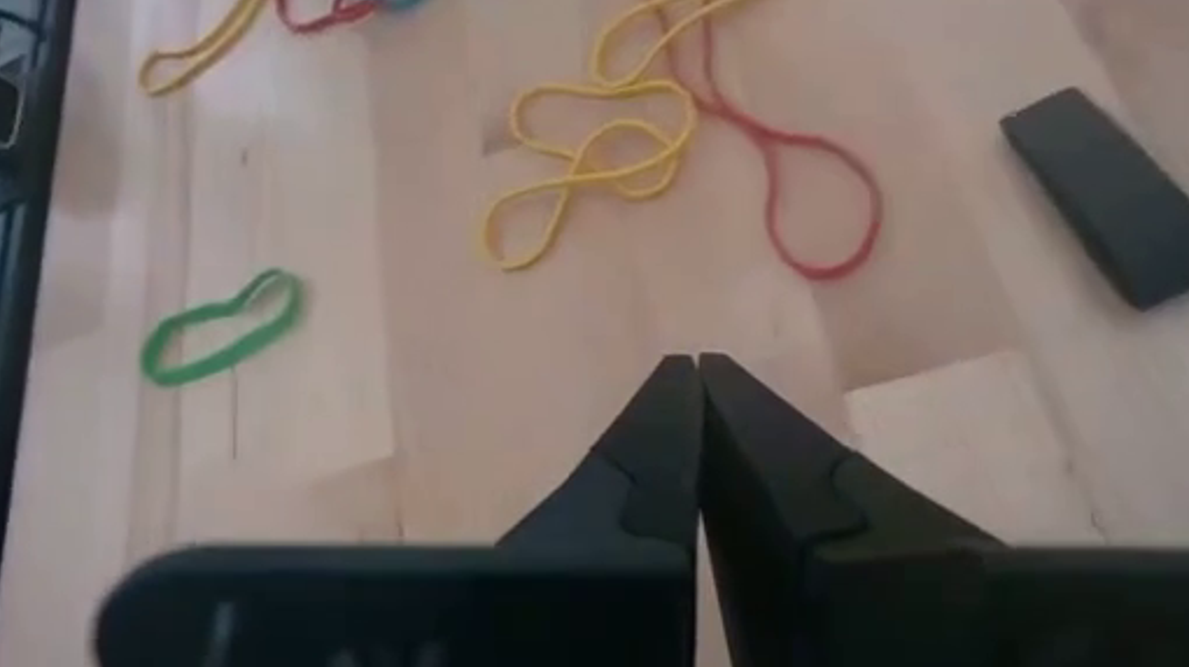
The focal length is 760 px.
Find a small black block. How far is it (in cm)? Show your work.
Location: (1113, 194)
Endpoints: (1047, 97), (1188, 289)
Apparent size = √((1188 - 1047)² + (289 - 97)²) = 238 px
Physical size ≈ 6.0 cm
Depth = focal length × physical size / apparent size = 760 × 6.0 / 238 = 19.2 cm
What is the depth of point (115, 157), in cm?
35.5
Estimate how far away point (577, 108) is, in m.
0.267
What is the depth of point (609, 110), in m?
0.262
